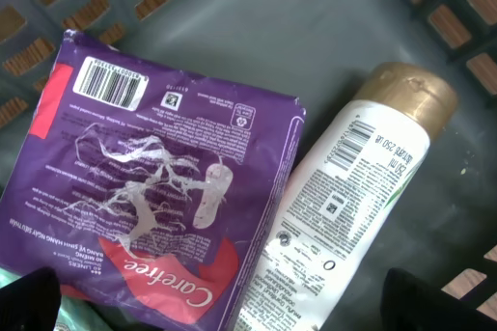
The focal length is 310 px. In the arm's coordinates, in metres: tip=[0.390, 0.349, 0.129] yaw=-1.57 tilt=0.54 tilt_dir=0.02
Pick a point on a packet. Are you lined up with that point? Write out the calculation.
Packet: pixel (142, 197)
Where the gripper would land: (213, 260)
Error right in the picture ≈ -0.031 m
Error up in the picture ≈ 0.026 m
Picture right, in the arm's axes = (cos(yaw), sin(yaw)) = (cos(-1.57), sin(-1.57)) = (0.001, -1.000)
Picture up, in the arm's axes = (-sin(yaw), cos(yaw)) = (1.000, 0.001)
Move = error right × picture right + error up × picture up = -0.031 × (0.001, -1.000) + 0.026 × (1.000, 0.001) = (0.026, 0.031) m
New position = tip + move = (0.390, 0.349) + (0.026, 0.031) = (0.416, 0.380) m
Length of the move = √(0.026² + 0.031²) = 0.040 m
Lined up (within 0.02 m)? 0.040 ≥ 0.02, so no
